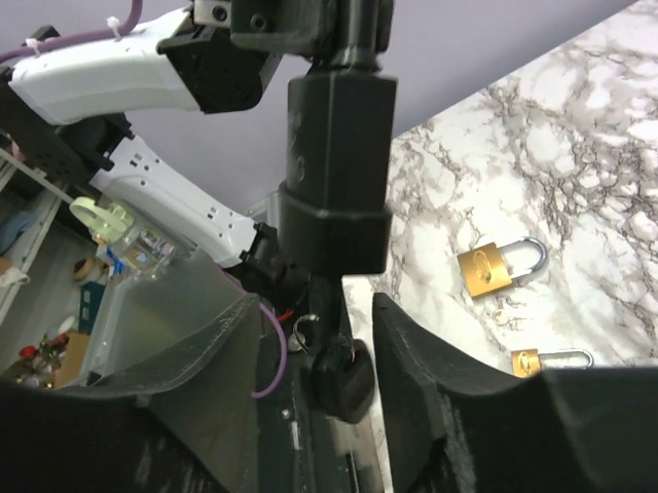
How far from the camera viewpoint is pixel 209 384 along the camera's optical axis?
0.286 feet

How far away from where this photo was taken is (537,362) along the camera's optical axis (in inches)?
16.13

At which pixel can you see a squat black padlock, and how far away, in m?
(345, 385), 0.140 m

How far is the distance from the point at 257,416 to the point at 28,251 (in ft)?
7.216

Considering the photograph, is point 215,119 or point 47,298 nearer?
point 215,119

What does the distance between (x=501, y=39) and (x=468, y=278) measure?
46.2cm

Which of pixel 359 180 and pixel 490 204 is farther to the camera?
pixel 490 204

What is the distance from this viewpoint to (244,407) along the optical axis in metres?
0.119

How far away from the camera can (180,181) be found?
49.2cm

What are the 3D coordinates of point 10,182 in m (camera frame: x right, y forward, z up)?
(-2.033, 2.525, 0.421)

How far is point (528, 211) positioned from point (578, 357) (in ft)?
0.664

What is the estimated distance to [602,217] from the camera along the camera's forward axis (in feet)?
1.546

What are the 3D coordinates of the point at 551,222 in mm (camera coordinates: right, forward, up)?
(275, 502, 33)

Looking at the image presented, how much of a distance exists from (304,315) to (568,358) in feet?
1.150

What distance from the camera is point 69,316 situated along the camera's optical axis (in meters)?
2.385

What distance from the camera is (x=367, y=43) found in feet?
0.303

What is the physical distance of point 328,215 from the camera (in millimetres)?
98

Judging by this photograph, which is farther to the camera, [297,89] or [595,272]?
[595,272]
